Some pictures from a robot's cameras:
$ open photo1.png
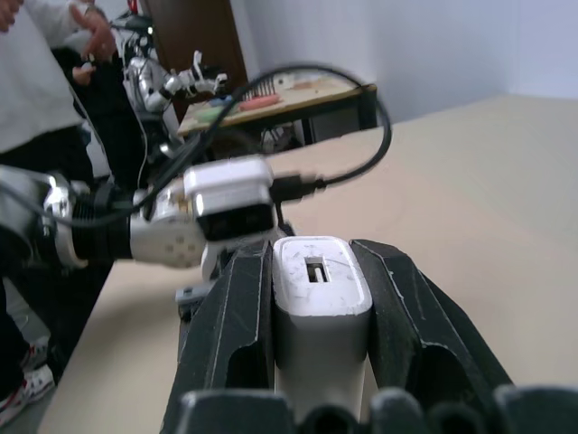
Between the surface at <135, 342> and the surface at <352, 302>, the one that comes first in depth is the surface at <352, 302>.
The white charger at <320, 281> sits 8.4 centimeters from the camera.
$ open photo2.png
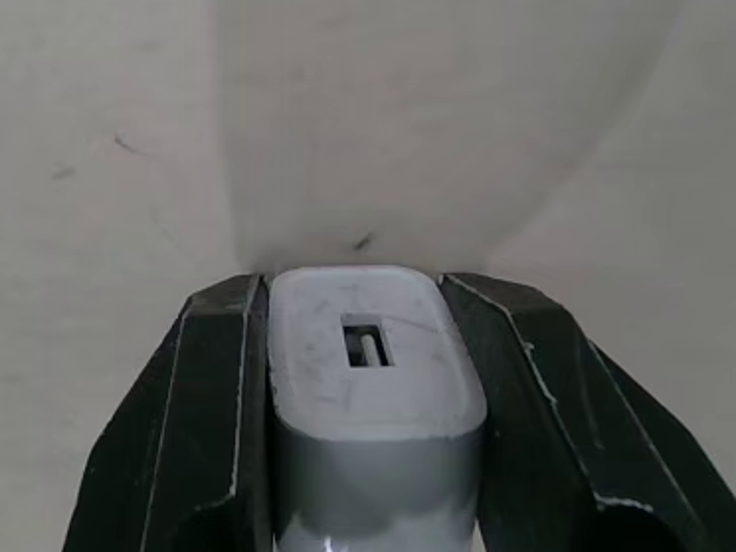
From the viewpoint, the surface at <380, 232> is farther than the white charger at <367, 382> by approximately 2.1 centimeters.
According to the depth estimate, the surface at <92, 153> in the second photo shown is 9.5 centimeters from the camera.
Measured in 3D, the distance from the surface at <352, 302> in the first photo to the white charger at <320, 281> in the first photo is 1.0 centimeters.
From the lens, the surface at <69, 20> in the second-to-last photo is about 94.1 centimeters away.
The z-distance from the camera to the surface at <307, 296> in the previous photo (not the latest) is 7.8 centimeters.
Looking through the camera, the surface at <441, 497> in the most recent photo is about 8.1 centimeters away.
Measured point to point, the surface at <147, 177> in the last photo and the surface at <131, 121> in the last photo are 0.8 centimeters apart.
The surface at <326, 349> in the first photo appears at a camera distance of 7.7 centimeters.
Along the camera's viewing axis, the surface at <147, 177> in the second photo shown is 9.7 centimeters out.
